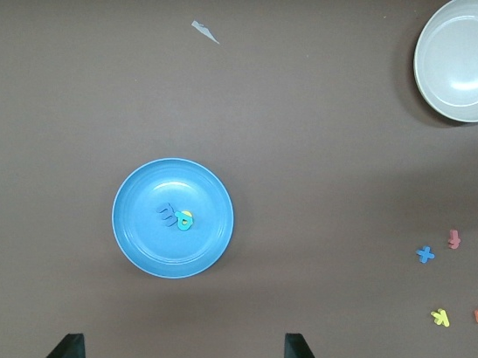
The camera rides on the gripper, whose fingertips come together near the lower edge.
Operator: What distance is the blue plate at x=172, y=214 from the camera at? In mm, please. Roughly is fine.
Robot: 566 mm
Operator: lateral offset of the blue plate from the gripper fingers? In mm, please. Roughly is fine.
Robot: 48 mm left
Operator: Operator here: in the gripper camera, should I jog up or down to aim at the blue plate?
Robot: Up
